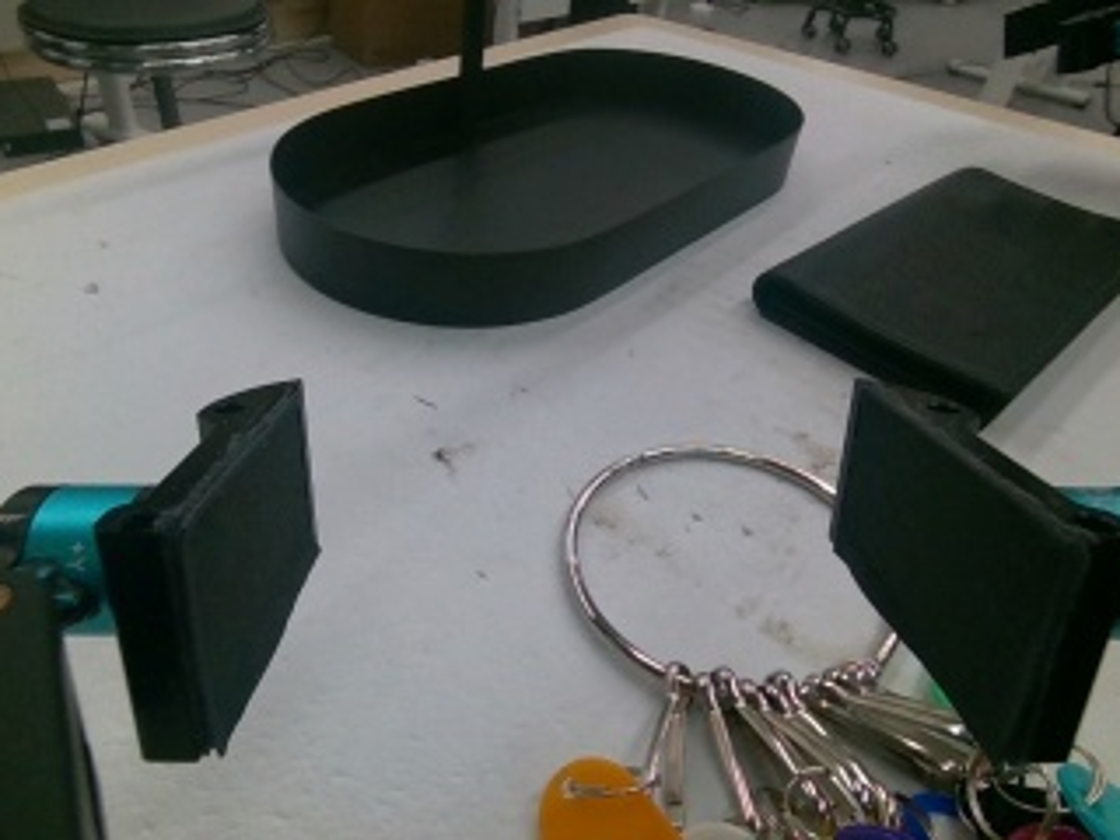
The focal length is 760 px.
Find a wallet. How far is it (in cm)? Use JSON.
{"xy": [946, 292], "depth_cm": 28.6}
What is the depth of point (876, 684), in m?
0.174
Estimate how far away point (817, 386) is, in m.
0.263
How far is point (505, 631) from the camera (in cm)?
18.0
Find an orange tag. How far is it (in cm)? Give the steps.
Location: (596, 806)
Opposite edges: (544, 799), (652, 799)
Span in pixels = 652 - 544 = 108 px
True span ≈ 2.0 cm
Distance = focal length × true span / span in pixels = 760 × 2.0 / 108 = 14.1 cm
